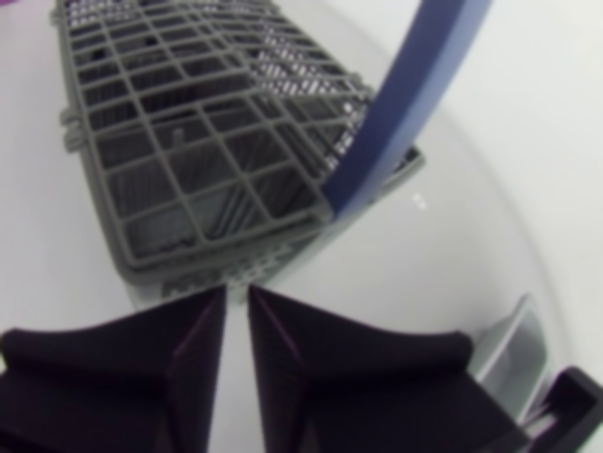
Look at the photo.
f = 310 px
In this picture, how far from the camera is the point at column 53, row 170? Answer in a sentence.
I'd estimate 175 mm.
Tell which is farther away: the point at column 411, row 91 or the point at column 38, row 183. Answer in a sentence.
It would be the point at column 38, row 183.
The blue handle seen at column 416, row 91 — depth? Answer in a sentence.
That's 66 mm.
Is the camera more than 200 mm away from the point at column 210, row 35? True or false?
false
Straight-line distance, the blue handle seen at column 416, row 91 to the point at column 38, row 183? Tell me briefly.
Close to 242 mm.
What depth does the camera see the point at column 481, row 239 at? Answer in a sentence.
It's about 367 mm away.
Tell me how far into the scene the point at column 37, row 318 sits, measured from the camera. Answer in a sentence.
I'd say 130 mm.
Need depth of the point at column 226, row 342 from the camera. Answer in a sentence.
Its depth is about 180 mm.
